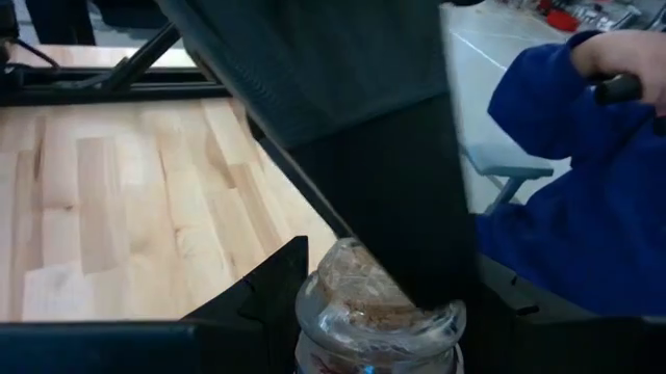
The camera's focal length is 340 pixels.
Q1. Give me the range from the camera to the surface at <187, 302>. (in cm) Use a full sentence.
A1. The surface at <187, 302> sits 33.7 cm from the camera.

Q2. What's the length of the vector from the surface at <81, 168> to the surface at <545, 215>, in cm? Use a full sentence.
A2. Measured in 3D, the distance from the surface at <81, 168> to the surface at <545, 215> is 76.9 cm.

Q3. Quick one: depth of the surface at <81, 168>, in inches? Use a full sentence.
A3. Measured from the camera, the surface at <81, 168> is 16.4 in away.

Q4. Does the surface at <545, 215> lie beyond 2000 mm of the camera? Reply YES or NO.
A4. NO.

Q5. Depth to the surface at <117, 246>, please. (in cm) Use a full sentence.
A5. In this image, the depth of the surface at <117, 246> is roughly 35.8 cm.

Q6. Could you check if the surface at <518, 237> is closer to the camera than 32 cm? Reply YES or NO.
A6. NO.

